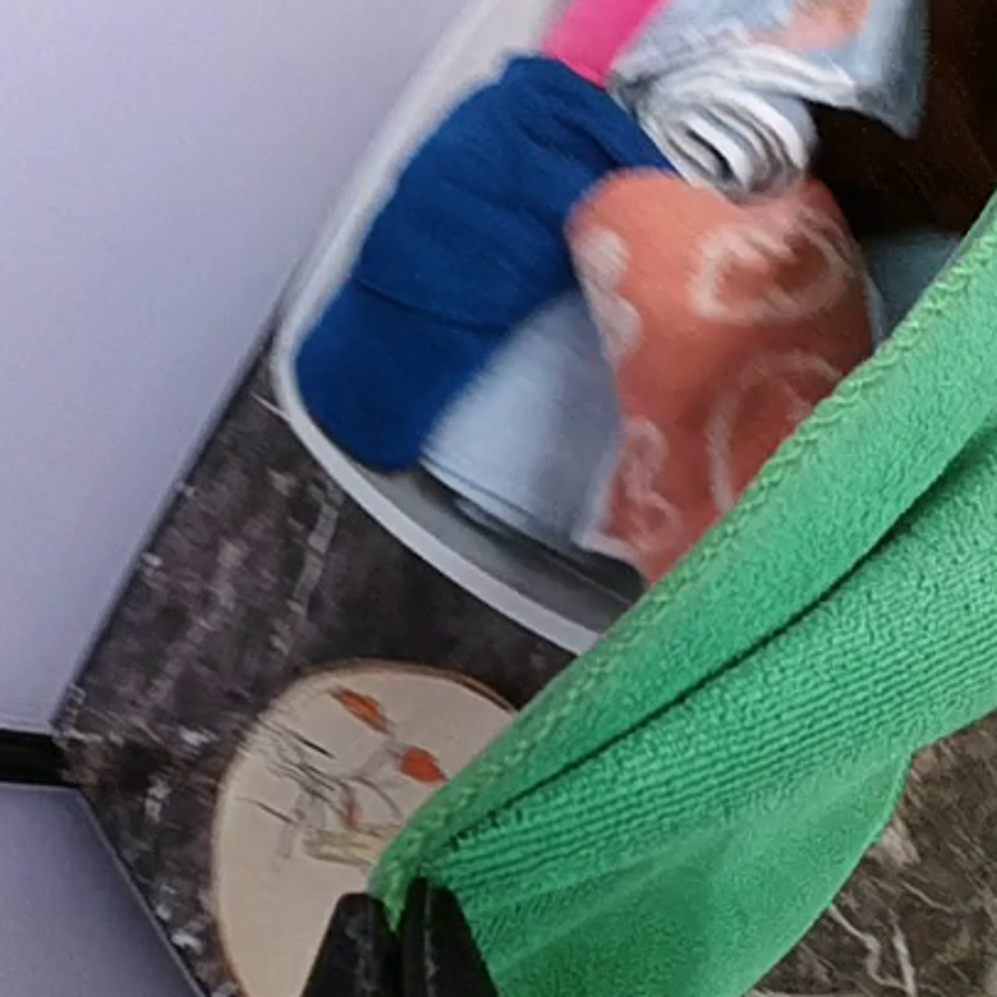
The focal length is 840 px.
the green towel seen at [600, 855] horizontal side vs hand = right
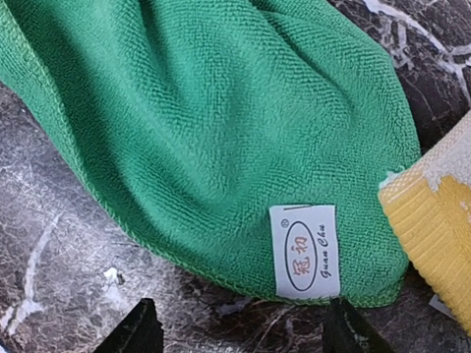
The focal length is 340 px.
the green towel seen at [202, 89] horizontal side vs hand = left
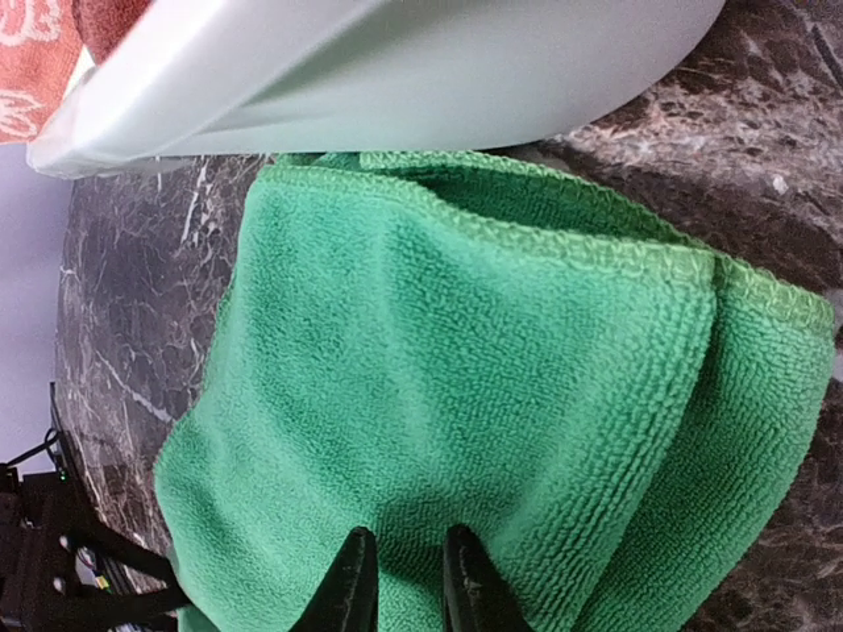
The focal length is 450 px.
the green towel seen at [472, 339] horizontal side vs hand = right
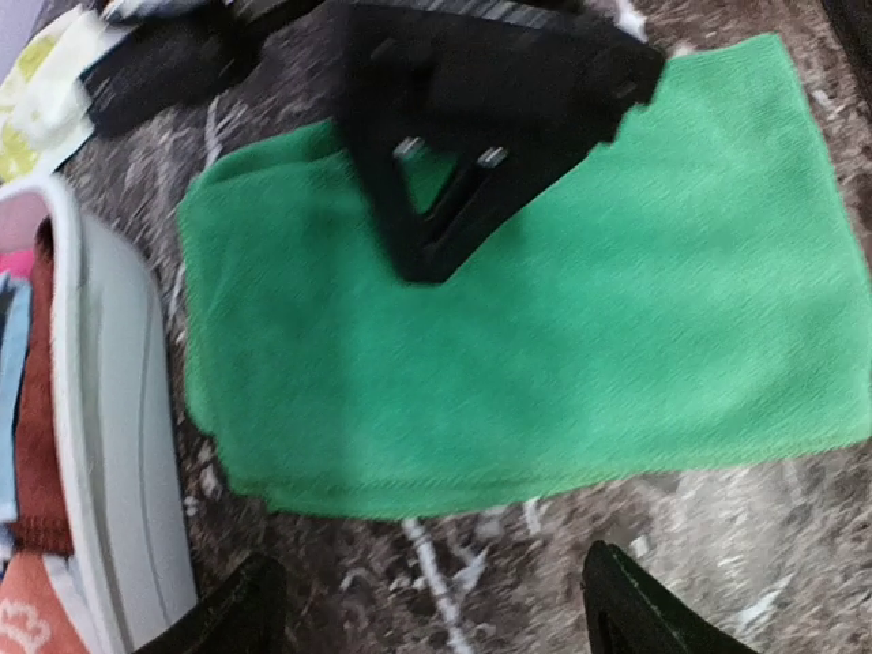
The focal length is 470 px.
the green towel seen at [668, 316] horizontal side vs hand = right
